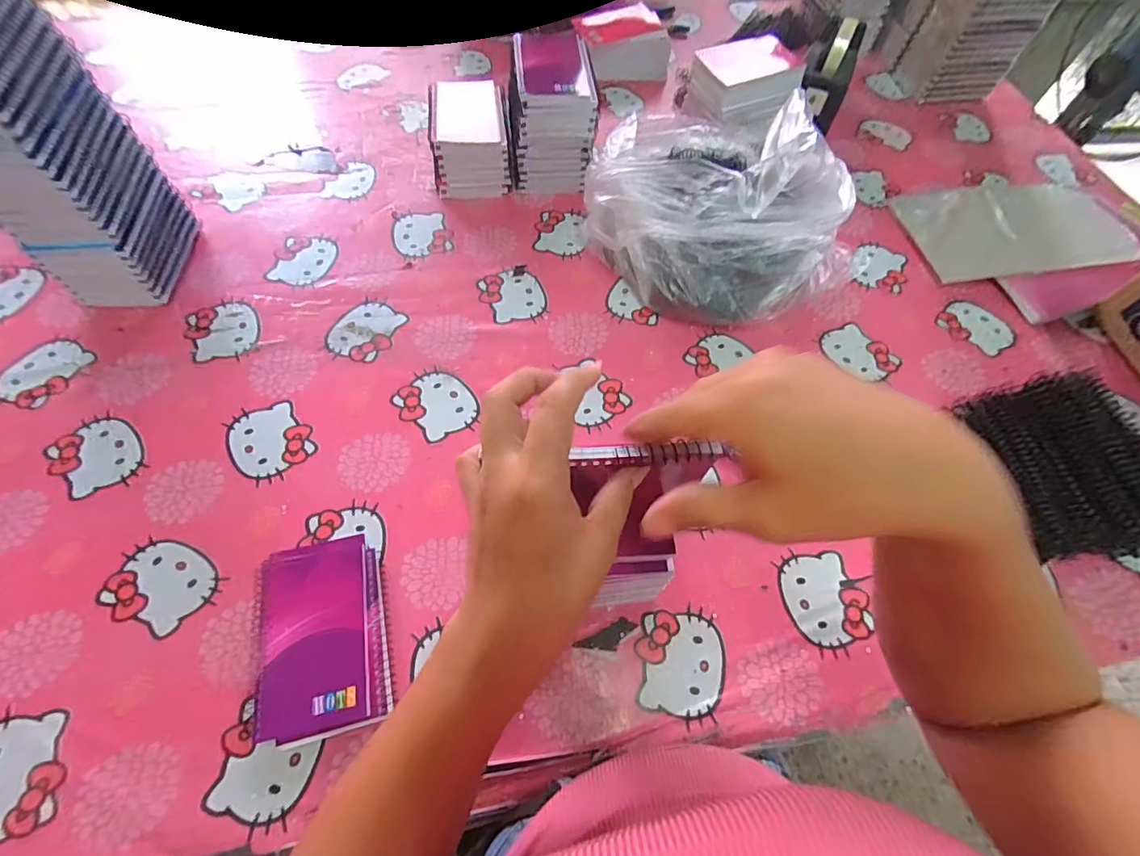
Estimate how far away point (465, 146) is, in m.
0.625
